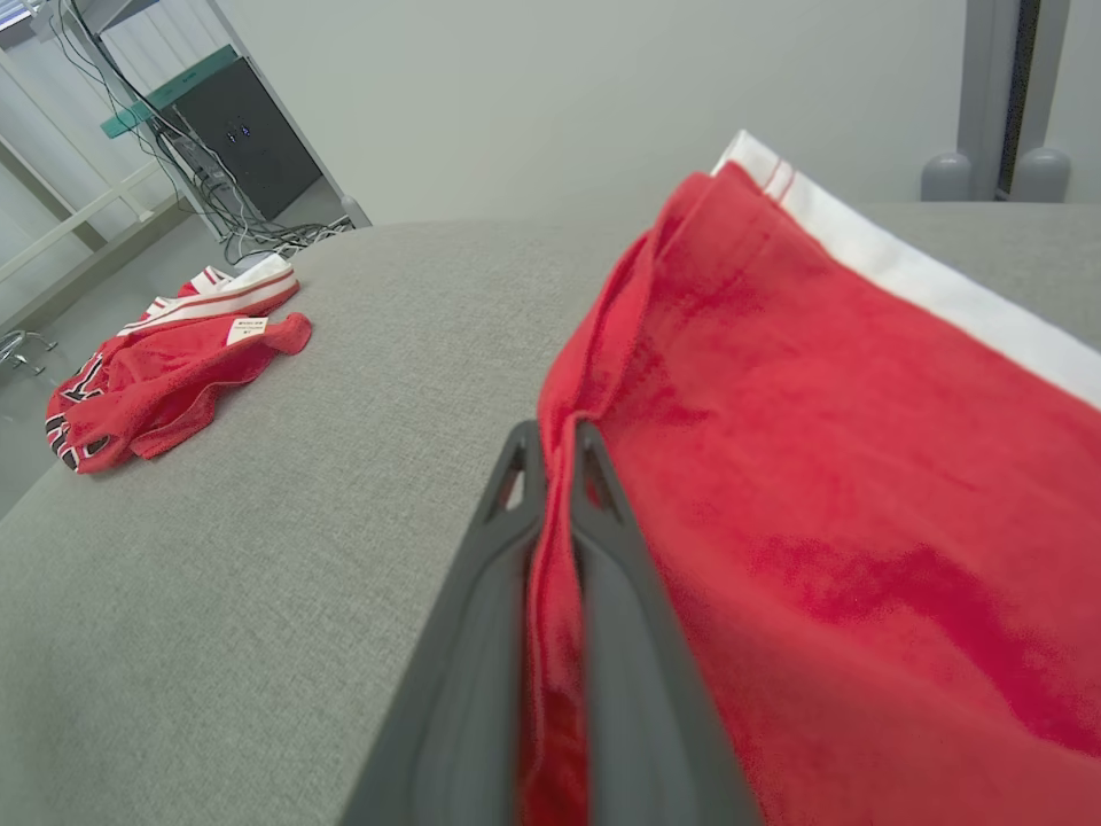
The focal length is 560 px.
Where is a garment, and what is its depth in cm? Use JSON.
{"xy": [132, 405], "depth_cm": 36.4}
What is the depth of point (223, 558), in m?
0.28
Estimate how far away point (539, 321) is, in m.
0.32
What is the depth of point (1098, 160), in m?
0.43
